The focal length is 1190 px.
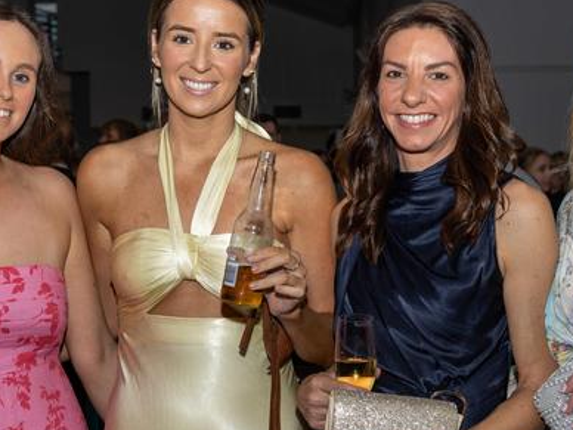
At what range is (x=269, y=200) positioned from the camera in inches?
106

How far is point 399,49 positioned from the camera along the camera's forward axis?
273 centimetres

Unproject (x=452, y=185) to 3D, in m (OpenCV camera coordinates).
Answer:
(0.37, -0.07, 2.71)

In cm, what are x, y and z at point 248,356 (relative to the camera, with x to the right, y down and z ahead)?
(-9, 35, 294)

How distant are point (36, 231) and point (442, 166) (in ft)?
3.42

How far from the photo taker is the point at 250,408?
2.92 m

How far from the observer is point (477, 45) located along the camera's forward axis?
2727 mm

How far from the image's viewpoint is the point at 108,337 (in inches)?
125

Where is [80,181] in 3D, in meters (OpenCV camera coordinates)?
(-0.55, -0.09, 3.16)

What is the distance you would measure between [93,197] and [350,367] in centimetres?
100

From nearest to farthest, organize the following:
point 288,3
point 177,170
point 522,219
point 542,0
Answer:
point 522,219
point 177,170
point 542,0
point 288,3

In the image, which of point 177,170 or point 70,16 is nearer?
point 177,170

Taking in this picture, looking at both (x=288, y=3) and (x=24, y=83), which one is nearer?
(x=24, y=83)

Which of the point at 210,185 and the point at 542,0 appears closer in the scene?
the point at 210,185

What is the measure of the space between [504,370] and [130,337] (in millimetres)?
934

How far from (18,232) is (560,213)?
1.33 meters

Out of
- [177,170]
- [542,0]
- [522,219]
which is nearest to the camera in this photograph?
[522,219]

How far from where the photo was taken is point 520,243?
260cm

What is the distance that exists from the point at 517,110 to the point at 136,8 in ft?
48.1

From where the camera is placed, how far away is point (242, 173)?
303 cm

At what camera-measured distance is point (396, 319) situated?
270 cm

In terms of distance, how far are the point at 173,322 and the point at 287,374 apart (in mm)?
321

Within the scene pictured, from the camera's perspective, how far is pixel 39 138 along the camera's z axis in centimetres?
327
